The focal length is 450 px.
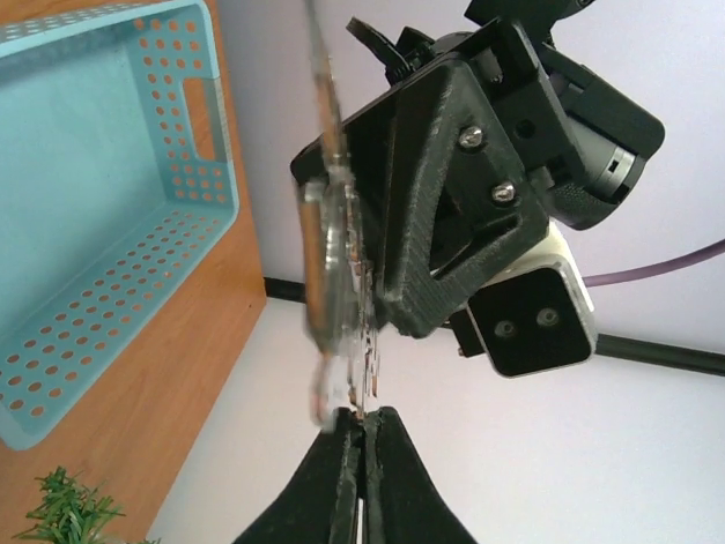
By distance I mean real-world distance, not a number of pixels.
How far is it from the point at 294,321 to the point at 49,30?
67.5 cm

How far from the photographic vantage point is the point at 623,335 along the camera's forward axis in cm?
81.8

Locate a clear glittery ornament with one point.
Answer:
[332, 267]

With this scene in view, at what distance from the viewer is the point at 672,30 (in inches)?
19.22

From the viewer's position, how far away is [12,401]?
0.294 m

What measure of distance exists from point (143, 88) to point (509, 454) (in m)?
0.681

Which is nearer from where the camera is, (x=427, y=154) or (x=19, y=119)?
(x=427, y=154)

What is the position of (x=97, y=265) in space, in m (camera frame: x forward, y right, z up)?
(0.404, -0.239, 0.006)

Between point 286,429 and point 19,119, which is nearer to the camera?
point 19,119

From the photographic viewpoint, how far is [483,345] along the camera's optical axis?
0.197m

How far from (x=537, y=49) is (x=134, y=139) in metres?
0.374

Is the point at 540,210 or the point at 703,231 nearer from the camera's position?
the point at 540,210

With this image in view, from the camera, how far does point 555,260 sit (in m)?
0.173

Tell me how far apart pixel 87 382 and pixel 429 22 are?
525mm

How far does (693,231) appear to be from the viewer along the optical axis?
2.119 ft

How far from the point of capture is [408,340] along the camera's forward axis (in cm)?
84.4

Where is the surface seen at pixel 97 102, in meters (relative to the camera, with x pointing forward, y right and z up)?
(0.375, -0.223, 0.143)

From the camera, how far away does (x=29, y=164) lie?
325mm
